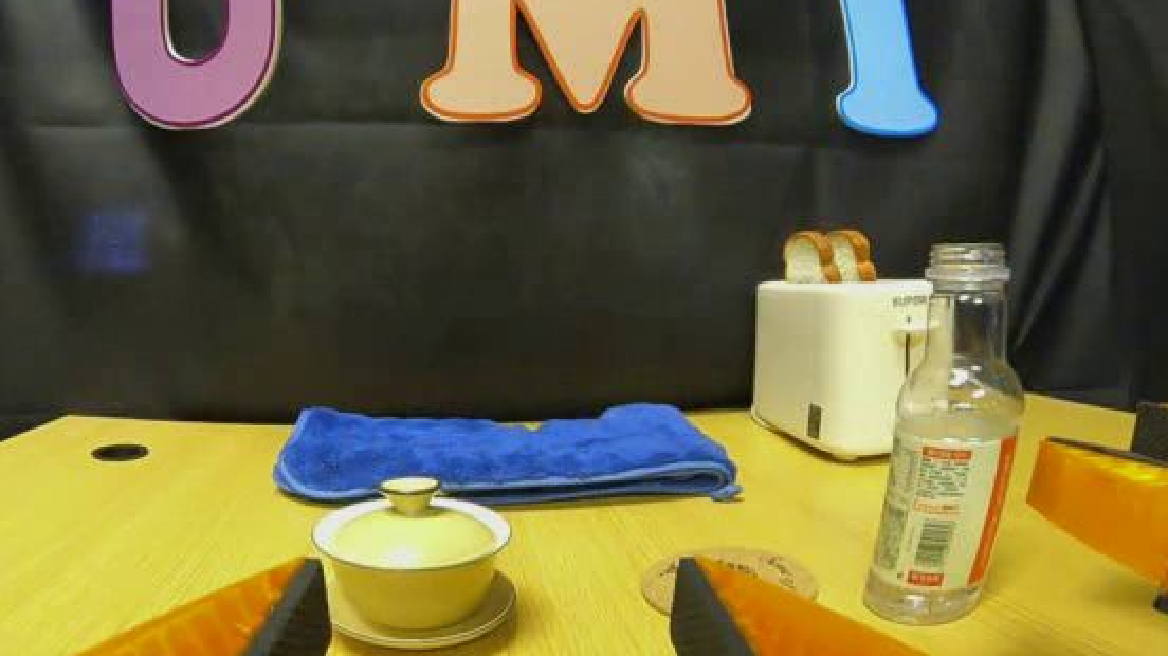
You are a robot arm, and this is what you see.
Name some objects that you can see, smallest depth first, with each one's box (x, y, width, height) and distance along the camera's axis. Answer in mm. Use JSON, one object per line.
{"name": "clear glass bottle", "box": [863, 243, 161, 381], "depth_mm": 221}
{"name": "white lidded teacup", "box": [313, 476, 199, 155], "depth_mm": 239}
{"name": "blue towel", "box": [275, 404, 463, 102], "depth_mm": 450}
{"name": "white toaster", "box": [751, 279, 180, 180], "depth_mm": 497}

